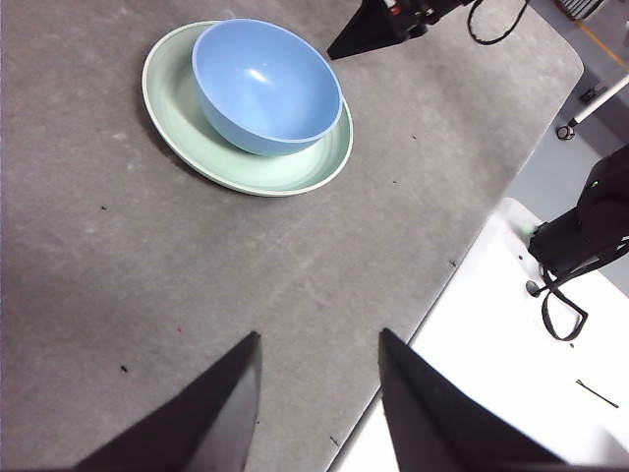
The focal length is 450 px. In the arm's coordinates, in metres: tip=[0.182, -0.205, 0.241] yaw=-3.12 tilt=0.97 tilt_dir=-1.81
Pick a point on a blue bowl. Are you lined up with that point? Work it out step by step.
Blue bowl: pixel (269, 92)
Where the gripper would land if lowered vertically: (209, 449)
Gap right in the picture ≈ 0.014 m
Gap up in the picture ≈ 0.325 m
Picture right, in the arm's axes = (cos(yaw), sin(yaw)) = (cos(-3.12), sin(-3.12)) = (-1.000, -0.022)
Picture up, in the arm's axes = (-sin(yaw), cos(yaw)) = (0.022, -1.000)
Move = gap right × picture right + gap up × picture up = 0.014 × (-1.000, -0.022) + 0.325 × (0.022, -1.000) = (-0.007, -0.325) m
New position = tip + move = (0.182, -0.205) + (-0.007, -0.325) = (0.175, -0.530) m
Length of the move = √((-0.007)² + (-0.325)²) = 0.325 m
Lined up (within 0.02 m)? 0.325 ≥ 0.02, so no
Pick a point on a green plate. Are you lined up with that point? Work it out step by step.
Green plate: pixel (298, 172)
Where the gripper would land if lowered vertically: (209, 449)
Gap right in the picture ≈ 0.051 m
Gap up in the picture ≈ 0.244 m
Picture right, in the arm's axes = (cos(yaw), sin(yaw)) = (cos(-3.12), sin(-3.12)) = (-1.000, -0.022)
Picture up, in the arm's axes = (-sin(yaw), cos(yaw)) = (0.022, -1.000)
Move = gap right × picture right + gap up × picture up = 0.051 × (-1.000, -0.022) + 0.244 × (0.022, -1.000) = (-0.046, -0.245) m
New position = tip + move = (0.182, -0.205) + (-0.046, -0.245) = (0.136, -0.450) m
Length of the move = √((-0.046)² + (-0.245)²) = 0.249 m
Lined up (within 0.02 m)? 0.249 ≥ 0.02, so no
